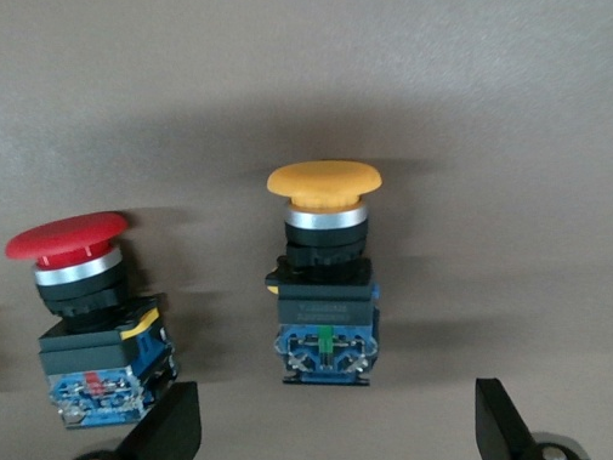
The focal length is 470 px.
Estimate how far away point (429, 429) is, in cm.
20.8
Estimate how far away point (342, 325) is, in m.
0.169
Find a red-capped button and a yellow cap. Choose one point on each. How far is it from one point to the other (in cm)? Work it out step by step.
Red-capped button: pixel (69, 240), depth ≈ 16.6 cm
Yellow cap: pixel (331, 185), depth ≈ 16.0 cm
Gap in the image plane ≈ 9.6 cm
Depth gap = 16.6 - 16.0 = 0.6 cm
Distance = √(gap in the image plane² + depth gap²) = √(9.6² + 0.6²) = 9.6 cm
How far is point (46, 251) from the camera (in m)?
0.163
